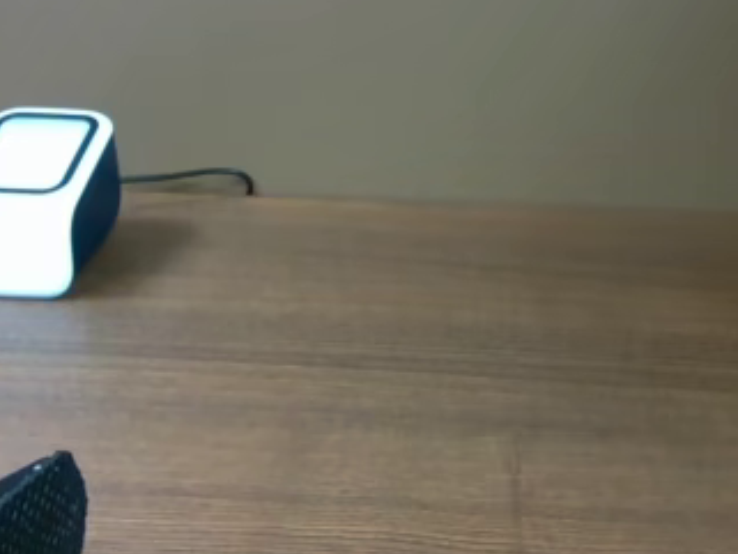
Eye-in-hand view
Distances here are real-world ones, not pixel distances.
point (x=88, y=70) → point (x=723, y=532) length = 0.543 m.
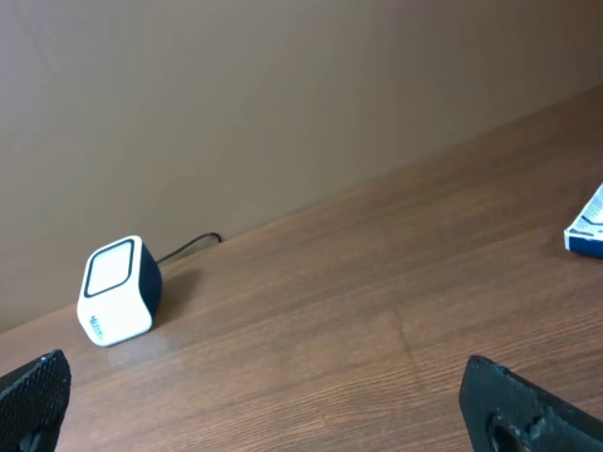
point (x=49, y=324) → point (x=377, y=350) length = 0.551 m.
